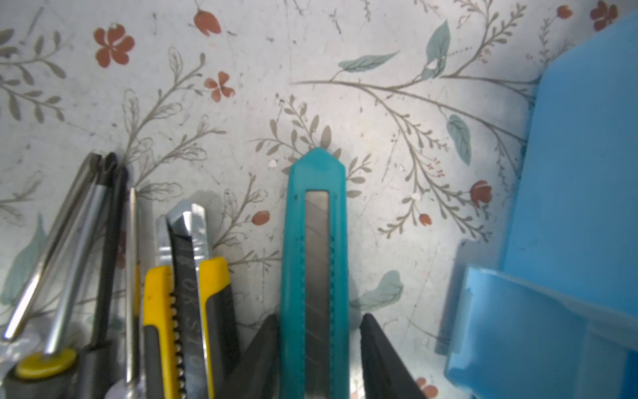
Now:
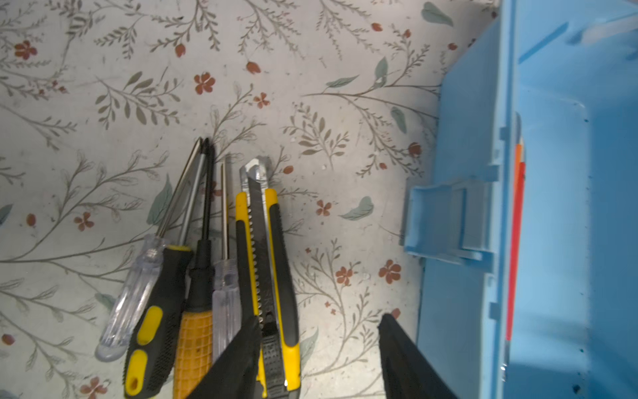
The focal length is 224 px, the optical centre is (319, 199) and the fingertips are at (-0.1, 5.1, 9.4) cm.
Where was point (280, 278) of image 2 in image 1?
out of view
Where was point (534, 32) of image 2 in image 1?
out of view
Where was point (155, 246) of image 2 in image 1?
out of view
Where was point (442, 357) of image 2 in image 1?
out of view
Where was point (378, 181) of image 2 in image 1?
[414, 244]
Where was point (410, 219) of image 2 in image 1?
[463, 322]
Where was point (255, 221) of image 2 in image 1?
[185, 317]
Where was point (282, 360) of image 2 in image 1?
out of view
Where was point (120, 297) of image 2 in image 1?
out of view
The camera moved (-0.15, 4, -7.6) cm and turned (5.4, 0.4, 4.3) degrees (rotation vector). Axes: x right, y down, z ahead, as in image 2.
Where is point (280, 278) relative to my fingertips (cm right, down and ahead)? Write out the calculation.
In image 1: out of view, so can't triangulate
Depth by eye ~ 15.2 cm
Right of the camera ~ -2.6 cm
Down from the camera ~ 5.0 cm
Offset = (right, down, depth) - fingertips = (-2.6, 5.0, 15.2) - (-0.1, 5.1, 9.4) = (-2.5, -0.1, 5.8) cm
Between the fingers? no
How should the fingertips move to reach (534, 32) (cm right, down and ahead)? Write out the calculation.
In image 1: out of view, so can't triangulate
Depth by eye ~ 15.1 cm
Right of the camera ~ 14.5 cm
Down from the camera ~ -10.6 cm
Offset = (right, down, depth) - fingertips = (14.5, -10.6, 15.1) - (-0.1, 5.1, 9.4) = (14.6, -15.7, 5.7) cm
Between the fingers? no
